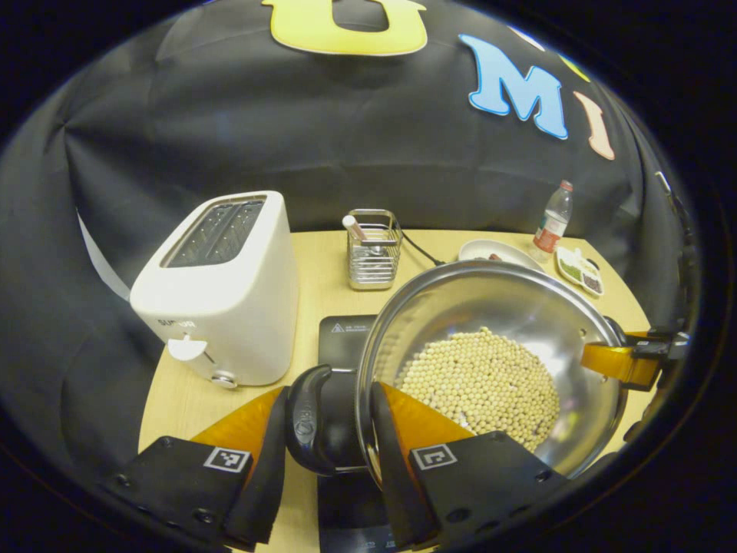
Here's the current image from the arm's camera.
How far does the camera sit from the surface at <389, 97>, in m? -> about 0.320 m
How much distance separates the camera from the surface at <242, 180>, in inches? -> about 14.9 in
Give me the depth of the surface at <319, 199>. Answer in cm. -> about 44.9 cm
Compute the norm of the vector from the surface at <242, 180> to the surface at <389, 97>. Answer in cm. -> about 32.2 cm
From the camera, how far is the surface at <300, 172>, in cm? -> about 39.8 cm
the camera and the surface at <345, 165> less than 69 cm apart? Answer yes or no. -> yes
